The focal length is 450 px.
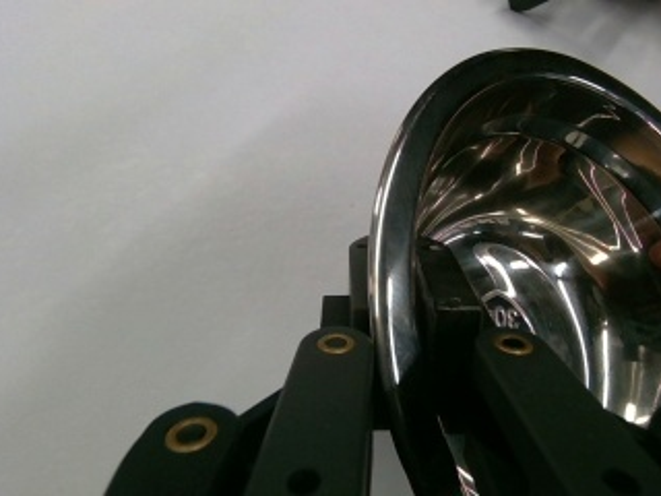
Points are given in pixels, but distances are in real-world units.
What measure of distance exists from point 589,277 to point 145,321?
0.165 m

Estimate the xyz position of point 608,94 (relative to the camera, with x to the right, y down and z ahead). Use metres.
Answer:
(0.091, -0.050, 0.140)

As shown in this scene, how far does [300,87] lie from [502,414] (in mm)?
184

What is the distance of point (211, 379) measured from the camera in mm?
155

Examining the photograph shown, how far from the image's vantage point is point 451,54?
0.242 metres

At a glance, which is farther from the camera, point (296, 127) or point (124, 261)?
point (296, 127)

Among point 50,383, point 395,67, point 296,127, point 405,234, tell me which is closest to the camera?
point 405,234

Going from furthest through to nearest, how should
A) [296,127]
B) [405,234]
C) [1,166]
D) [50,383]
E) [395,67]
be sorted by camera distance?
1. [395,67]
2. [296,127]
3. [1,166]
4. [50,383]
5. [405,234]

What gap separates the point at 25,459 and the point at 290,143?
5.66 inches

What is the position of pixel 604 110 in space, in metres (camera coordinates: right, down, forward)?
(0.093, -0.047, 0.145)

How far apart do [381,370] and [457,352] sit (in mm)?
13

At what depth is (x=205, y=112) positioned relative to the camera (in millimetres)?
195

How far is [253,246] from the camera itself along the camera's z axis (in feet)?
0.579

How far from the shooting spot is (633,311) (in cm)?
16.2

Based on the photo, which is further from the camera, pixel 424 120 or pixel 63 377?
pixel 63 377

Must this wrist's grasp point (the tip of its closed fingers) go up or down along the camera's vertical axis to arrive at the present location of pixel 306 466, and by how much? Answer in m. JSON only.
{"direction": "down", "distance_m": 0.017}

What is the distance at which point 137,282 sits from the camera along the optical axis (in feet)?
0.533

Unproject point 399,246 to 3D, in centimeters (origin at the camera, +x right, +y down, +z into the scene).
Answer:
(1.3, 0.0, 8.2)

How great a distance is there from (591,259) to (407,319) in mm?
128

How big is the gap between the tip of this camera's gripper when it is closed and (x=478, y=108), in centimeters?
5.1

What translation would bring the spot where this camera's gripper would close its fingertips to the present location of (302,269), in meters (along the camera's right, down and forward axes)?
(-0.027, 0.001, 0.065)

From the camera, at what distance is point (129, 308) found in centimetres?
15.8

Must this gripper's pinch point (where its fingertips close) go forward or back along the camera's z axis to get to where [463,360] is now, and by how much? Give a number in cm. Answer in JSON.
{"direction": "back", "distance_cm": 3.7}

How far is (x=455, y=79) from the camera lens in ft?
0.348

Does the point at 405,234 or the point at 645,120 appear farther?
the point at 645,120

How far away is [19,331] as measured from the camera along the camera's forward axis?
14.9 cm

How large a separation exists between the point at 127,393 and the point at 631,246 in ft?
0.614
